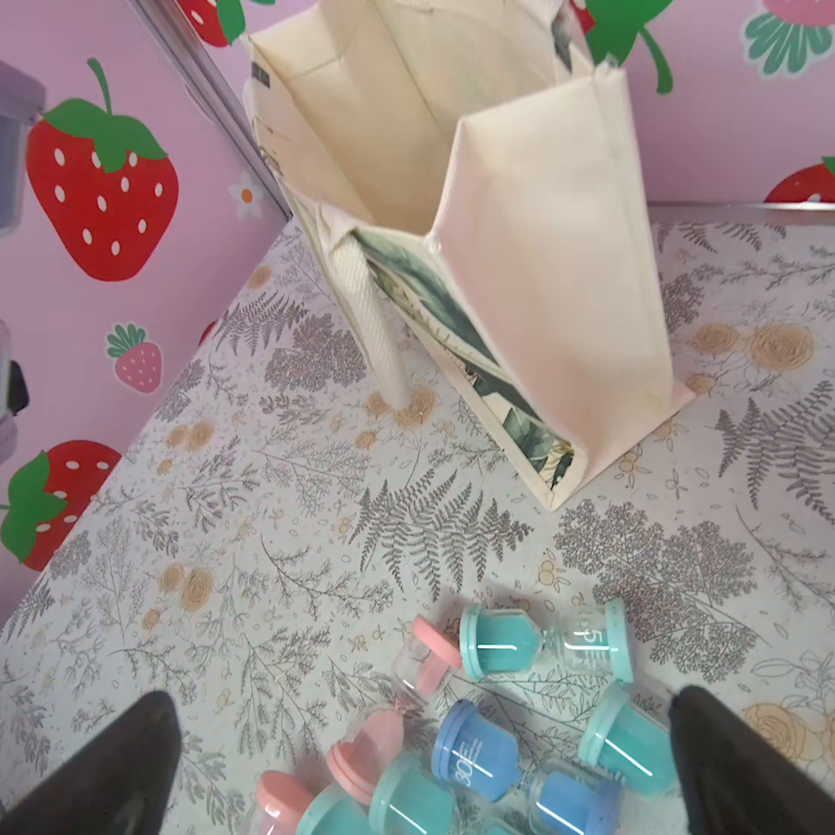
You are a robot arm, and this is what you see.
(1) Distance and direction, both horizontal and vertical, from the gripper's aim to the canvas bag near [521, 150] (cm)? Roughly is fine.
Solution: 4 cm right / 9 cm up
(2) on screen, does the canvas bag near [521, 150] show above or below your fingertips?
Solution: above
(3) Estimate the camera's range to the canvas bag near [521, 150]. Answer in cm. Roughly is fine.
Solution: about 21 cm
